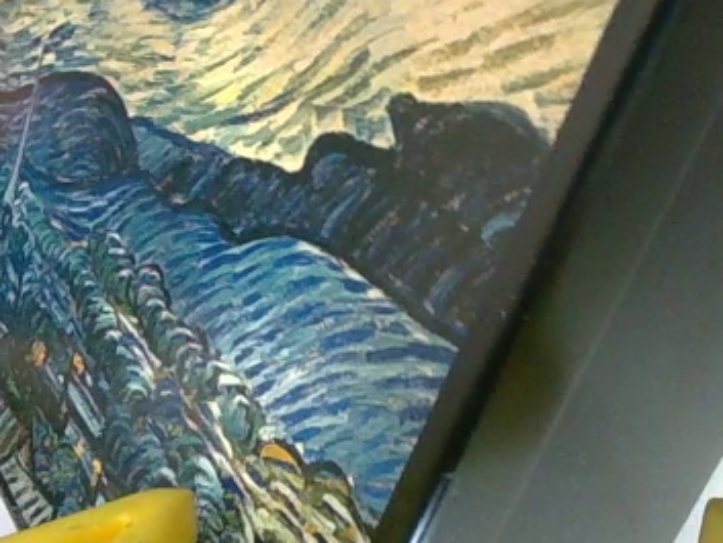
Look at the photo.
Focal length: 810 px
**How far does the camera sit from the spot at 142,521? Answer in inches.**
3.4 in

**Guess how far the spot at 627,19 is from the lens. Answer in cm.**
6.7 cm

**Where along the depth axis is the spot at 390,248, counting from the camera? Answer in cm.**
8.8 cm

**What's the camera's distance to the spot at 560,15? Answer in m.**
0.071 m

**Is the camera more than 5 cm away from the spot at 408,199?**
Yep

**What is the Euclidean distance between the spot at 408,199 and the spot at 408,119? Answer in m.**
0.009 m

